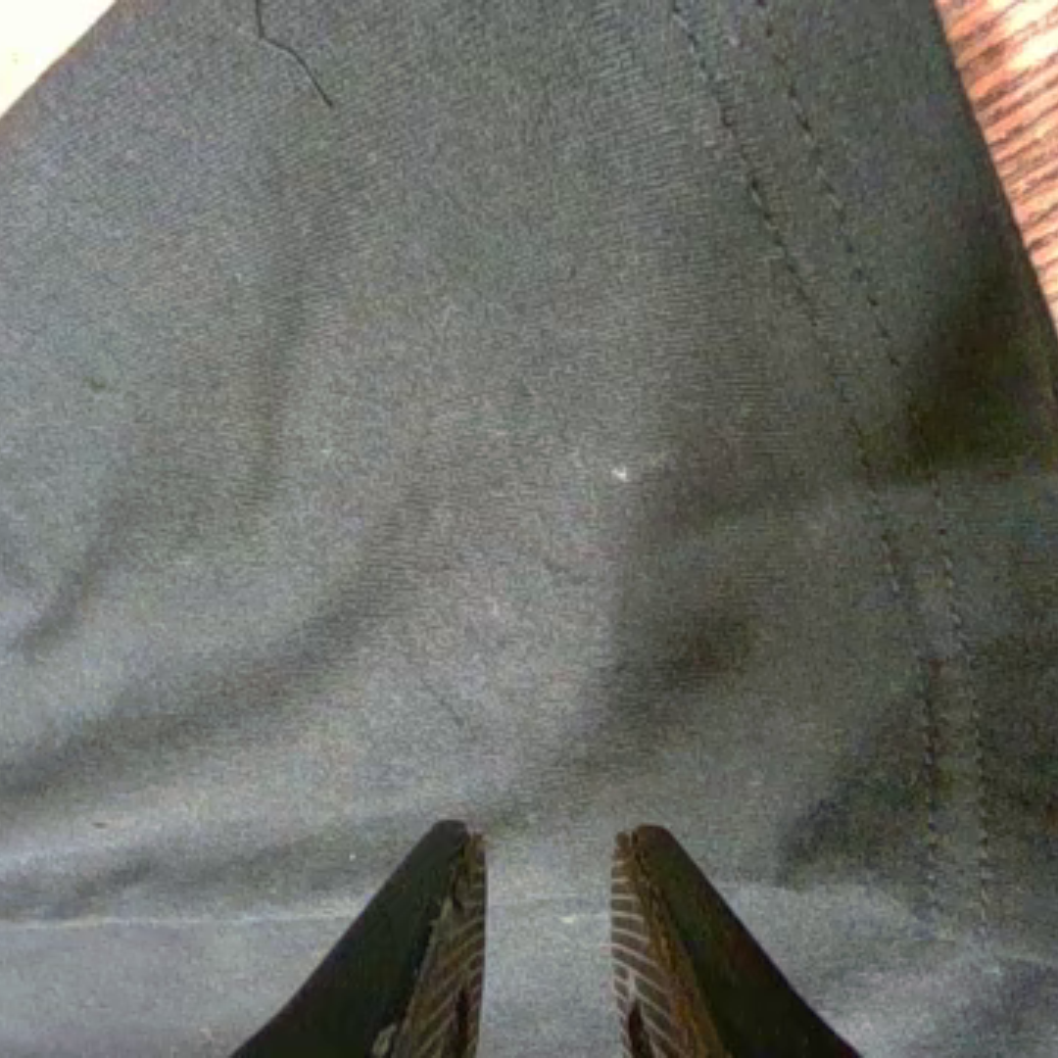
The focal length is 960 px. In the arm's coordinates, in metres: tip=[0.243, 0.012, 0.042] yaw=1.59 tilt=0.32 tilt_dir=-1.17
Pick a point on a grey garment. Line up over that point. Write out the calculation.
Grey garment: pixel (418, 442)
Where the gripper would land: (650, 594)
Gap right in the picture ≈ -0.035 m
Gap up in the picture ≈ 0.019 m
Picture right, in the arm's axes = (cos(yaw), sin(yaw)) = (cos(1.59), sin(1.59)) = (-0.019, 1.000)
Picture up, in the arm's axes = (-sin(yaw), cos(yaw)) = (-1.000, -0.019)
Move = gap right × picture right + gap up × picture up = -0.035 × (-0.019, 1.000) + 0.019 × (-1.000, -0.019) = (-0.018, -0.035) m
Goal = tip + move = (0.243, 0.012) + (-0.018, -0.035) = (0.225, -0.023) m
Length of the move = √((-0.018)² + (-0.035)²) = 0.039 m
Lined up before moving (within 0.02 m)? 0.039 ≥ 0.02, so no
